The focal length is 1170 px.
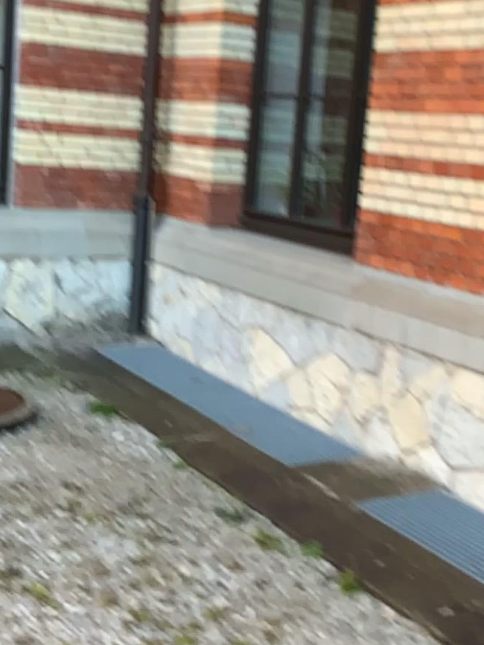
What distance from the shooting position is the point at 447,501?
16.2ft

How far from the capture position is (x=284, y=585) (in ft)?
13.4

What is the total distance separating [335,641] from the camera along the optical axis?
3.67m

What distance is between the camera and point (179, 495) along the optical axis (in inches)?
197

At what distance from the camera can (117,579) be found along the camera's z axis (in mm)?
4034
